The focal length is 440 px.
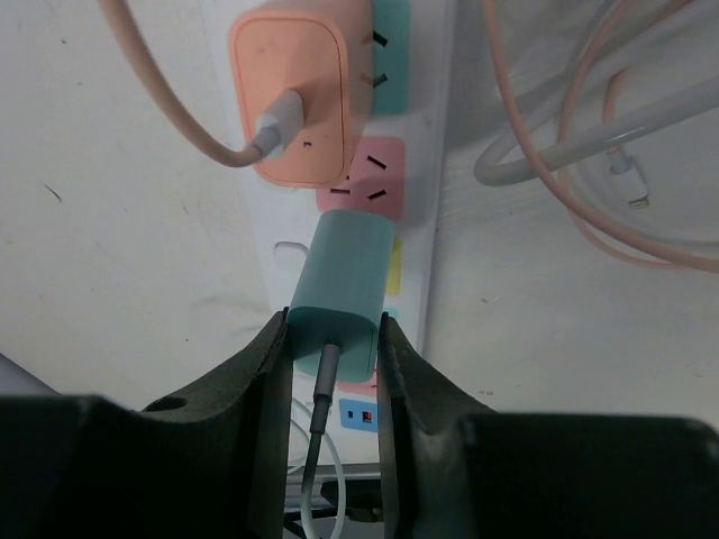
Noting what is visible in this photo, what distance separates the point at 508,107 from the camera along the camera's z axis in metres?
0.158

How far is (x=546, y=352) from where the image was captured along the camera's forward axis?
0.247 m

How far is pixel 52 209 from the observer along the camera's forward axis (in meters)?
0.251

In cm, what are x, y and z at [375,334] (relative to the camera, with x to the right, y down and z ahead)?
(0.5, 1.8, 12.7)

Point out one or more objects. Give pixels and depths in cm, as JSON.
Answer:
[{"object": "teal plug", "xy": [342, 282], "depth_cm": 13.0}, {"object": "orange charger", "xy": [303, 92], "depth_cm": 10.1}, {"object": "power strip", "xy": [435, 67], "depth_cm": 13.2}, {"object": "desk", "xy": [114, 248], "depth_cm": 26.2}]

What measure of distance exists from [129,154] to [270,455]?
0.599 ft

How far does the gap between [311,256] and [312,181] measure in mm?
32

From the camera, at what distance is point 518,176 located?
0.178 m

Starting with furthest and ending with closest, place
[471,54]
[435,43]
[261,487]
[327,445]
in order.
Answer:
1. [327,445]
2. [471,54]
3. [435,43]
4. [261,487]

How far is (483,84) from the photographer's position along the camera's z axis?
160 millimetres

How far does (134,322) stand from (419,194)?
9.59 inches

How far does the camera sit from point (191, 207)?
0.228 m

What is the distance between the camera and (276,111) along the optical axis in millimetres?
94

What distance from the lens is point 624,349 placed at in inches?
9.20

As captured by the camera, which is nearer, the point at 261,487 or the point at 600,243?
the point at 261,487

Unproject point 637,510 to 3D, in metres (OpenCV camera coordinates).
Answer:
(0.020, 0.017, 0.030)

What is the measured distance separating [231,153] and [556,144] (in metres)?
0.133

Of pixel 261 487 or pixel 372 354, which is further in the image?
pixel 372 354
